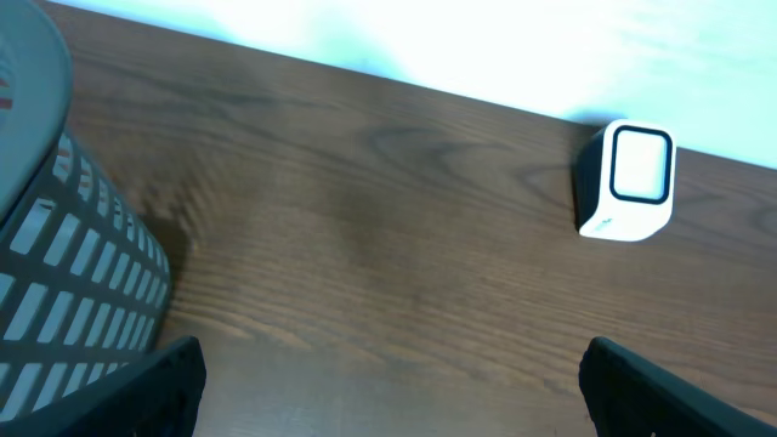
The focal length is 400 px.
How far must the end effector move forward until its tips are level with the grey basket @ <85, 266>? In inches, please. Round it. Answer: approximately 5in
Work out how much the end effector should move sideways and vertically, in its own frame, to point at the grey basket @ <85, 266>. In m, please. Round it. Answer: left: 0.18m, then down: 0.05m
